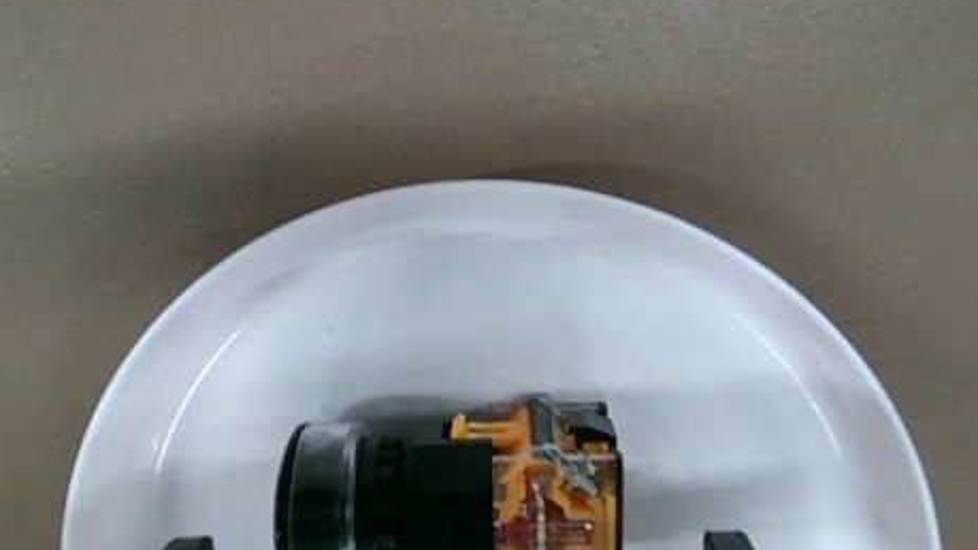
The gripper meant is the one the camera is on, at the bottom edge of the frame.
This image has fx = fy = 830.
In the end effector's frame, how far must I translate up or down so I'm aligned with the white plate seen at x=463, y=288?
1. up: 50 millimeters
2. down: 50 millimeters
1. up: 50 millimeters
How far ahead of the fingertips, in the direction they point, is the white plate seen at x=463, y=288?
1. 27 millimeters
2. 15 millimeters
2. 15 millimeters
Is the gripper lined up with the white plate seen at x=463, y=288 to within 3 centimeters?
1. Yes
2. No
2. No
